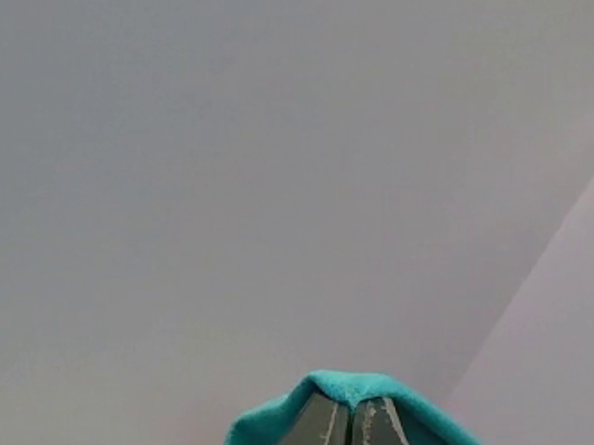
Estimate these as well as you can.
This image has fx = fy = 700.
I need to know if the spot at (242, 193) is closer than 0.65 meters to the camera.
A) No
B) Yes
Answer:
A) No
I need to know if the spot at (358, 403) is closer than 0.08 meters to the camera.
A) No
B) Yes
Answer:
A) No
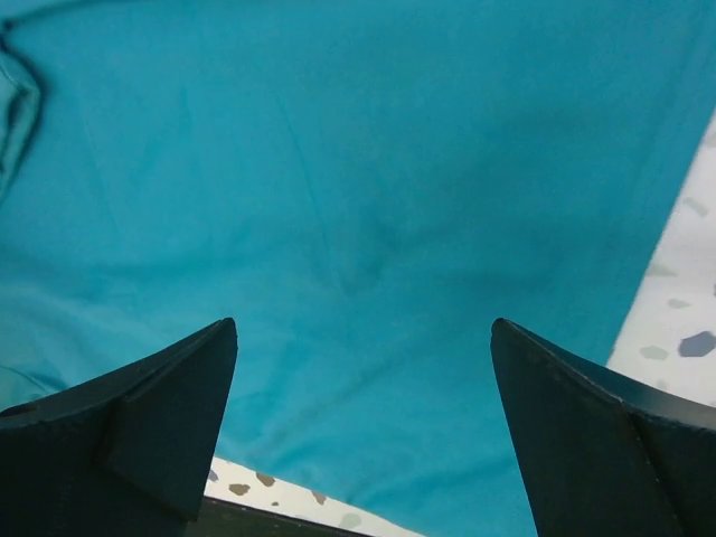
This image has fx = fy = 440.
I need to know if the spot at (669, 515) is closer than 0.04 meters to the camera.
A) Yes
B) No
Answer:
B) No
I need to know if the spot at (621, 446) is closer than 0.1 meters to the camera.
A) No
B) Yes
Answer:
B) Yes
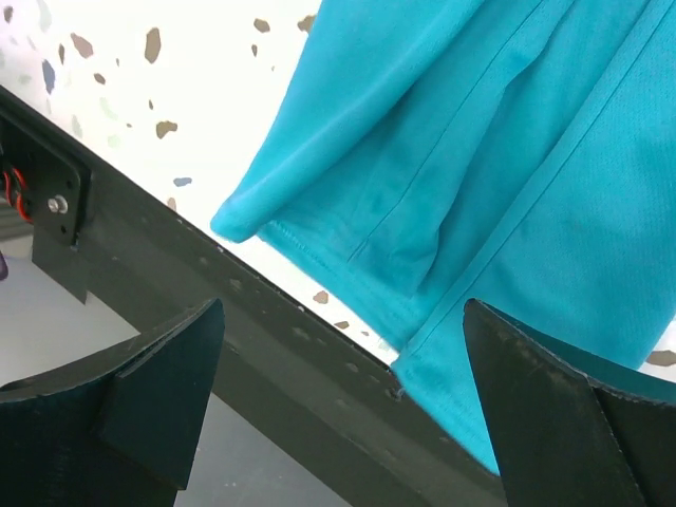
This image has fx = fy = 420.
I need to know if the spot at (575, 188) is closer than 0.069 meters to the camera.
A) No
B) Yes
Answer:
A) No
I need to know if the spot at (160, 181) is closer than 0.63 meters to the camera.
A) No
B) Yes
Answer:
B) Yes
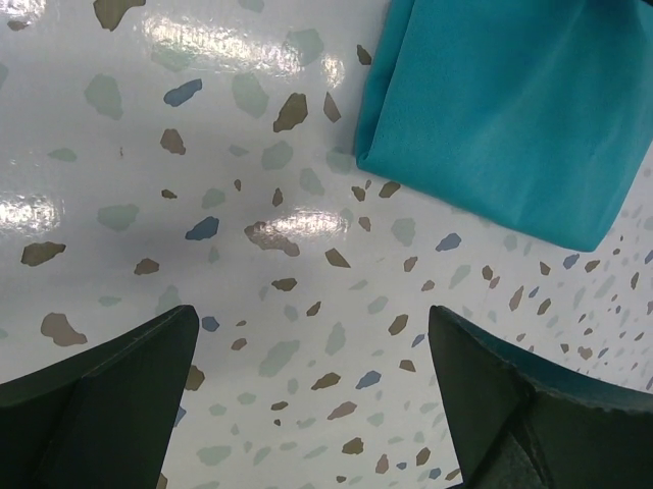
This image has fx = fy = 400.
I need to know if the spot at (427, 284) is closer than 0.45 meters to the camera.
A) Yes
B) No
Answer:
A) Yes
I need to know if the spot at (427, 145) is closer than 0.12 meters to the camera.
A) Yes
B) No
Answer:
B) No
